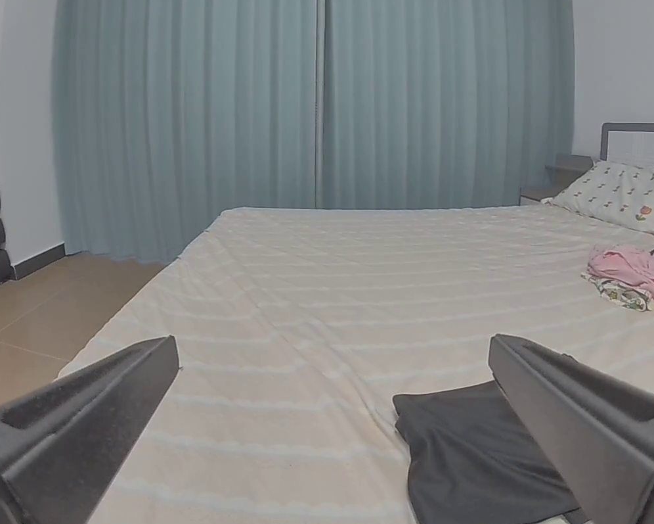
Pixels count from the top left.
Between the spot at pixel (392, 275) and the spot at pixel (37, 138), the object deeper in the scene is the spot at pixel (37, 138).
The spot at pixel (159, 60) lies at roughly 1.58 m from the camera.
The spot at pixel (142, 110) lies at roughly 1.69 m from the camera.
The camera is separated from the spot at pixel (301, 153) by 1.79 m.
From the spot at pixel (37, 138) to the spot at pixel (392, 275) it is 2.15 m.
